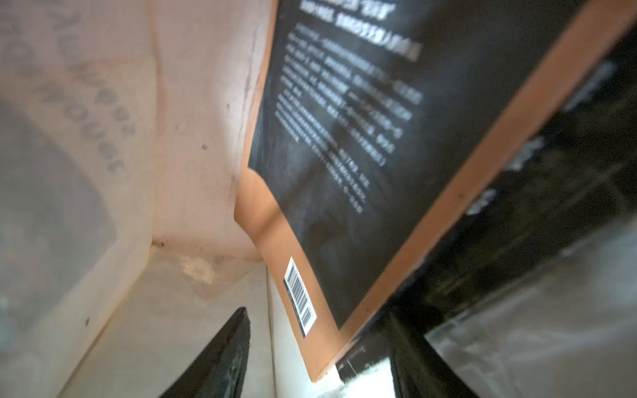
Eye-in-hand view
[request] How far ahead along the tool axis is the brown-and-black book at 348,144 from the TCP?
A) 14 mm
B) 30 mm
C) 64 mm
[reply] B
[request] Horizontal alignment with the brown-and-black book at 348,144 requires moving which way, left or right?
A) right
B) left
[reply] A
